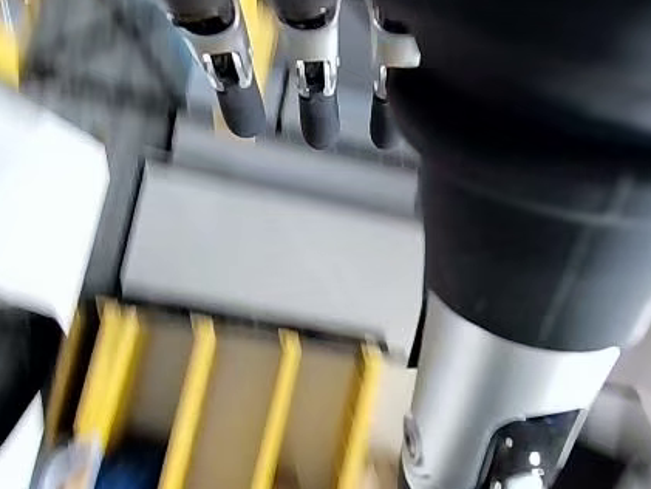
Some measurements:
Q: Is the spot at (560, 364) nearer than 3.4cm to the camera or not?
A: nope
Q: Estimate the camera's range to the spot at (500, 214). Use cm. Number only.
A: 6.1
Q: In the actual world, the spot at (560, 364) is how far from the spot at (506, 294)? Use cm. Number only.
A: 1.6
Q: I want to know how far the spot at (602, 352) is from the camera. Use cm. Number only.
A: 6.8
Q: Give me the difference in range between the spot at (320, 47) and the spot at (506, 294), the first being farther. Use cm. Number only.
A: 8.3
